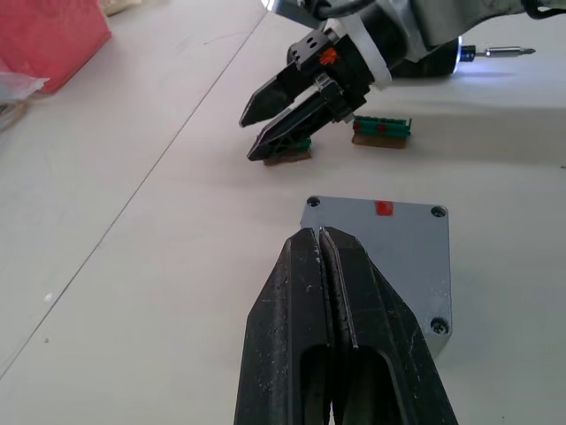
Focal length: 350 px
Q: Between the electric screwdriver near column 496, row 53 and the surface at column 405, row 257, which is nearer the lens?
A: the surface at column 405, row 257
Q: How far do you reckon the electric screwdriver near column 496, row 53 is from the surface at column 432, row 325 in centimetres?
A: about 32.6 cm
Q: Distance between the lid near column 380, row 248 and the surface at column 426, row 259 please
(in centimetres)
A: about 2.2 cm
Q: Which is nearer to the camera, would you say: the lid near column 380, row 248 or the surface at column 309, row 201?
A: the lid near column 380, row 248
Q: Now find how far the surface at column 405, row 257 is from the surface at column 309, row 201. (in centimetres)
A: about 6.2 cm
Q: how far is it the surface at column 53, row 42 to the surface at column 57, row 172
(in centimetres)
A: about 20.2 cm
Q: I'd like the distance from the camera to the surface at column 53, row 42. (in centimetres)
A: about 44.4 cm
